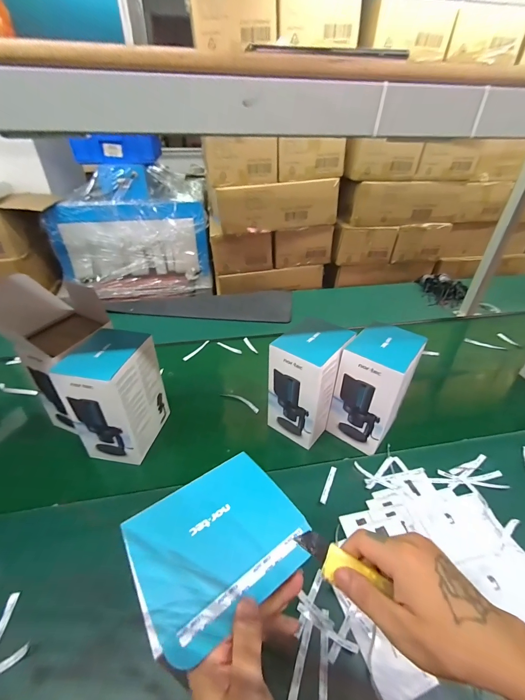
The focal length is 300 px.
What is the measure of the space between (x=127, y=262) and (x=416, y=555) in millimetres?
1754

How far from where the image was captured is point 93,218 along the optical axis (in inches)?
57.70

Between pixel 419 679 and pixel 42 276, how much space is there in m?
1.915

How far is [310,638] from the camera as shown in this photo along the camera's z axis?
401 mm

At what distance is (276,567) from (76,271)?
1.824 metres

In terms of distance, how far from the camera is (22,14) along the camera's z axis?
0.268m

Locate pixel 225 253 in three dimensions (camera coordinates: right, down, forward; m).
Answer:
(-0.158, -0.408, 1.265)

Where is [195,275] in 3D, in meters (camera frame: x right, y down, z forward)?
(-0.370, -0.408, 1.646)

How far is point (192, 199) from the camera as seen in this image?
1571mm

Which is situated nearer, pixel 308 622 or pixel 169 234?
pixel 308 622

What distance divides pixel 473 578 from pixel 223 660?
430 mm

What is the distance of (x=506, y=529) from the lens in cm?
51.7

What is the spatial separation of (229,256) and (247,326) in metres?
0.438

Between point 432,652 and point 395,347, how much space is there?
445 mm

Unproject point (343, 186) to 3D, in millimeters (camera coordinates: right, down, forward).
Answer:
(315, -634, 1165)

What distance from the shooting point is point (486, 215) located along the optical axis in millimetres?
1408

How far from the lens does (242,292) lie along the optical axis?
1.409 metres

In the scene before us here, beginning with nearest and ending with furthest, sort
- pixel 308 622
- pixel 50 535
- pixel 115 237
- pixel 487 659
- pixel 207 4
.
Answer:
pixel 487 659 → pixel 308 622 → pixel 50 535 → pixel 207 4 → pixel 115 237

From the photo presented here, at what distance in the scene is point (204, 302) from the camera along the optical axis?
1457mm

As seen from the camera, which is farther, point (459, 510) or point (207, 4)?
point (207, 4)

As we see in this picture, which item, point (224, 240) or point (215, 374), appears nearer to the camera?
point (215, 374)

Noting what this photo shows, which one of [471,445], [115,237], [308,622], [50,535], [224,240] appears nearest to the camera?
[308,622]

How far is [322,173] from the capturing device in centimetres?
113.4
